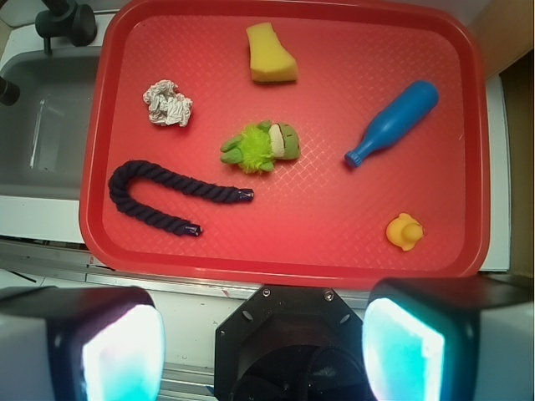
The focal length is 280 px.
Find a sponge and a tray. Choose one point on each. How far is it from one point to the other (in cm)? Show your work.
Sponge: pixel (271, 54), depth ≈ 26.9 cm
Tray: pixel (467, 109), depth ≈ 28.0 cm
Difference in the image plane ≈ 21.9 cm
Depth difference = 28.0 − 26.9 = 1.1 cm
Distance = √(difference in the image plane² + depth difference²) = √(21.9² + 1.1²) = 21.9 cm
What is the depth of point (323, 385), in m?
0.19
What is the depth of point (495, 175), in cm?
28.0
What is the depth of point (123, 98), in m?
0.30
